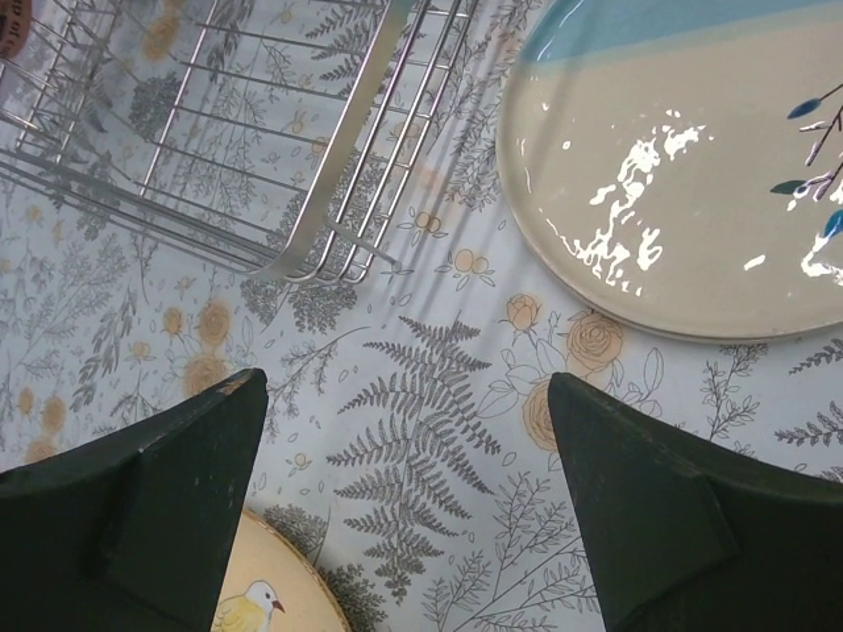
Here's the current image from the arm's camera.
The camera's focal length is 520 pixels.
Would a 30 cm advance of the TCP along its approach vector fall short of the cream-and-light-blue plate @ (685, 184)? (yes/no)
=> no
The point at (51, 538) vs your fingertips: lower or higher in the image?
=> lower
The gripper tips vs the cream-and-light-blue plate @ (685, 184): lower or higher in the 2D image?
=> lower
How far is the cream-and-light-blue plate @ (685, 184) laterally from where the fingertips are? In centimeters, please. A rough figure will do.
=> 13 to the right
